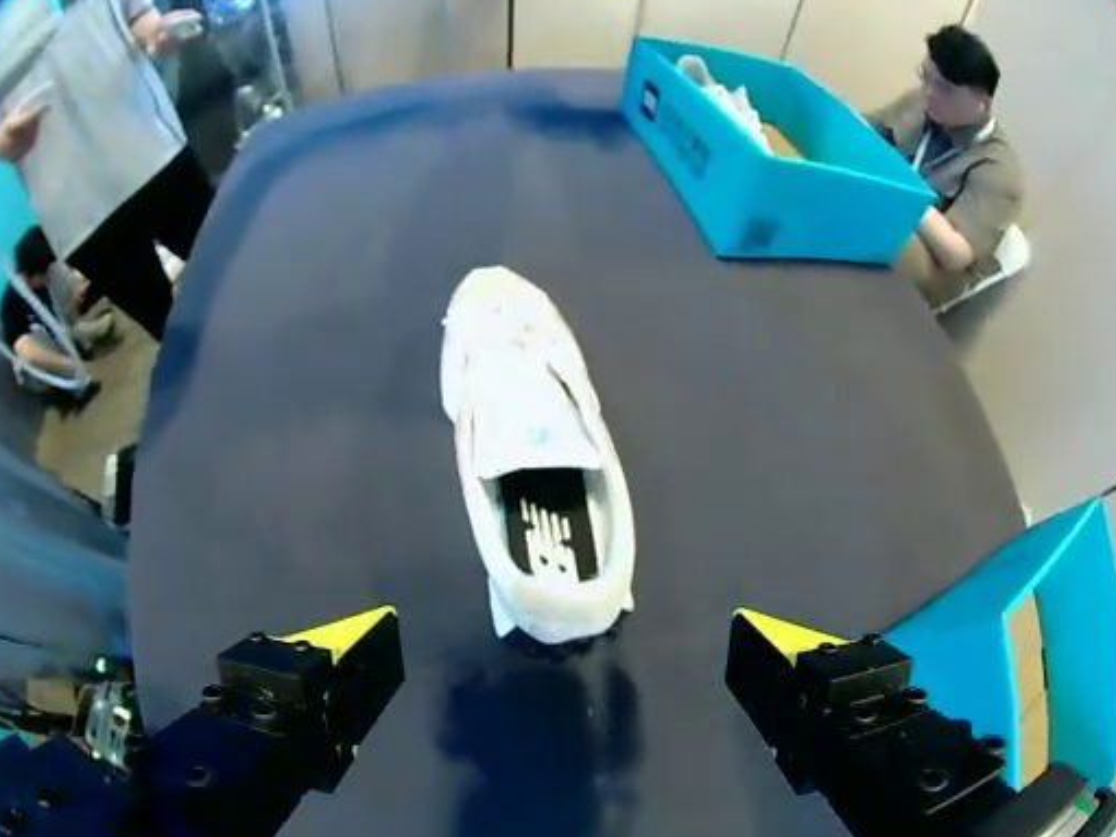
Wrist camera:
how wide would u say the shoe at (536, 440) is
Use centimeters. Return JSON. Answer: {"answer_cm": 8.7}
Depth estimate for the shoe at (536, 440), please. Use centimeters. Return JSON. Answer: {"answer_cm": 24.1}
